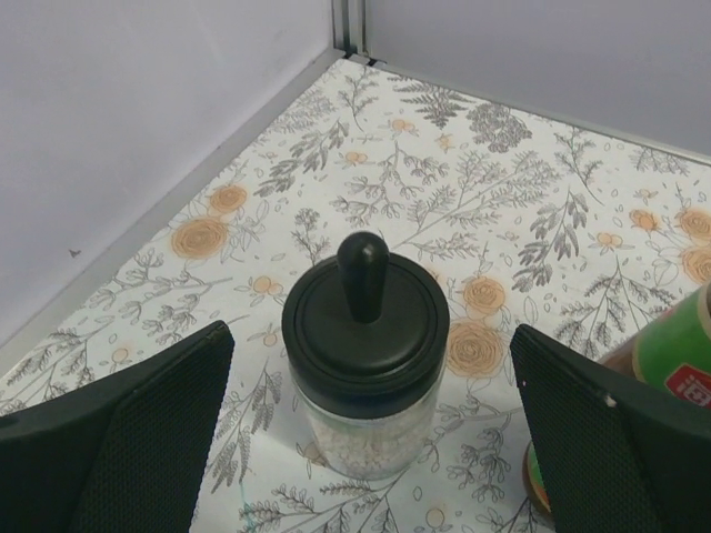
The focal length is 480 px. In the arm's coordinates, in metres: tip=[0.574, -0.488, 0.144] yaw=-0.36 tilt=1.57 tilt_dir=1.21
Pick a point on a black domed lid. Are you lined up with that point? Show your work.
Black domed lid: pixel (366, 311)
Going straight down, the gripper lands at: (374, 358)
Gap right in the picture ≈ -0.003 m
Gap up in the picture ≈ 0.012 m
Picture right, in the arm's axes = (cos(yaw), sin(yaw)) = (cos(-0.36), sin(-0.36)) = (0.936, -0.352)
Picture up, in the arm's axes = (-sin(yaw), cos(yaw)) = (0.352, 0.936)
Move = gap right * picture right + gap up * picture up = -0.003 * (0.936, -0.352) + 0.012 * (0.352, 0.936) = (0.001, 0.012) m
Target = tip + move = (0.574, -0.488) + (0.001, 0.012) = (0.575, -0.476) m
Distance to move = sqrt(0.001^2 + 0.012^2) = 0.012 m
Lined up (within 0.02 m)? 0.012 < 0.02, so yes
